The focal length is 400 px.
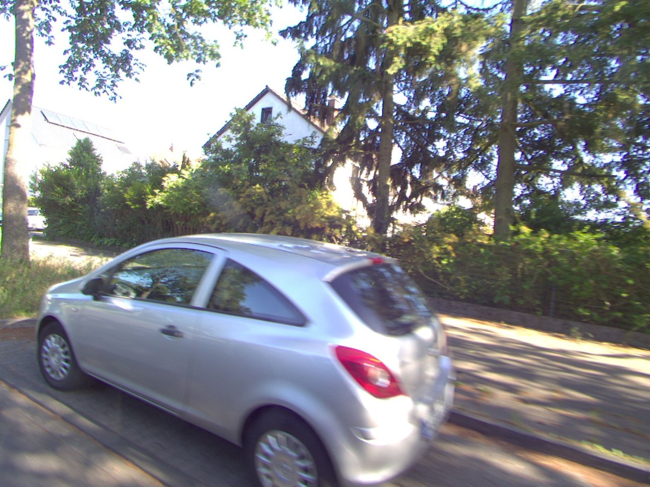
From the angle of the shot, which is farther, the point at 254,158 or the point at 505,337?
the point at 254,158

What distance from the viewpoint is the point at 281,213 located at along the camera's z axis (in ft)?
34.0

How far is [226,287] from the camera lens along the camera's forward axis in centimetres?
257

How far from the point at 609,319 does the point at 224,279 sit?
26.0ft

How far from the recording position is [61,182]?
1606cm

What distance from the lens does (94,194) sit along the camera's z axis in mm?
15156

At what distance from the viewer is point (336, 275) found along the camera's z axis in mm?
2308

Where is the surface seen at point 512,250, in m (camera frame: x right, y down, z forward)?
(4.25, 0.16, 9.24)

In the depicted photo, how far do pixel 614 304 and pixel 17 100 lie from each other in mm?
10713

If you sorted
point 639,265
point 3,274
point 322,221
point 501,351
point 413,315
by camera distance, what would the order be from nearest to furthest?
point 413,315, point 501,351, point 3,274, point 639,265, point 322,221

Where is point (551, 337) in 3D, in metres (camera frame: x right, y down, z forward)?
(3.91, 1.56, 6.99)

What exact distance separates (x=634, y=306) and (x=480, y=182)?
26.2ft

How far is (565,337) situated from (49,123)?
41257 millimetres

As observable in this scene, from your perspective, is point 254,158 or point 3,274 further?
point 254,158

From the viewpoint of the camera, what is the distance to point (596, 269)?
712 centimetres

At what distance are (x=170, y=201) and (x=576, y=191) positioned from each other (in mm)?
12543

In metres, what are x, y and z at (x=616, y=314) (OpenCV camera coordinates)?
(4.98, 1.17, 6.95)

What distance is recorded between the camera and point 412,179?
14.7 metres

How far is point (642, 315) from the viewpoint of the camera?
26.4ft

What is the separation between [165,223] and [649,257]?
41.5 ft

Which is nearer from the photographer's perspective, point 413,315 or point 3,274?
point 413,315

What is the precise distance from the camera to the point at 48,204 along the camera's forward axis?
53.6ft

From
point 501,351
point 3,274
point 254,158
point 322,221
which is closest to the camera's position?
point 501,351
